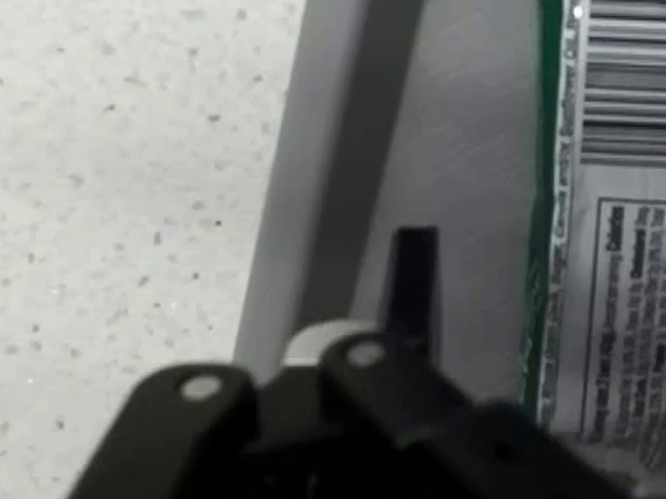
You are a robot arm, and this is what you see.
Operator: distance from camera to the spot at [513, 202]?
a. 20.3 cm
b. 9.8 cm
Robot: a. 20.3 cm
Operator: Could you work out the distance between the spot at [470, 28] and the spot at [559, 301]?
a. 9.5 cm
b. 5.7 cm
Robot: b. 5.7 cm
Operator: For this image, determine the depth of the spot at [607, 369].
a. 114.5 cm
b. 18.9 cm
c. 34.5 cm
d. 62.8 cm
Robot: b. 18.9 cm
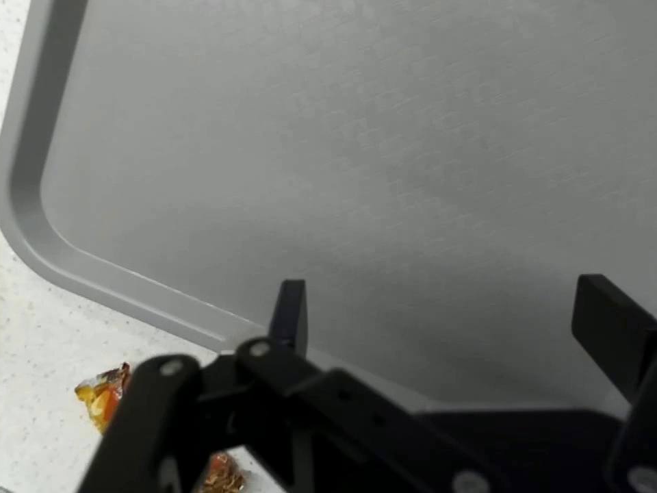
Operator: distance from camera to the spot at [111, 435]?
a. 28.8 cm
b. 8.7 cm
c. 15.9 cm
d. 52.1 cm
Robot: b. 8.7 cm
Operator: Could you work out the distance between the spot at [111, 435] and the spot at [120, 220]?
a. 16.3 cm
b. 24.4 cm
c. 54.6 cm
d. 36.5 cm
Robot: b. 24.4 cm
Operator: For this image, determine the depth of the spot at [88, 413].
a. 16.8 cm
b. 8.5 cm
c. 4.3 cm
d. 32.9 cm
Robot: d. 32.9 cm
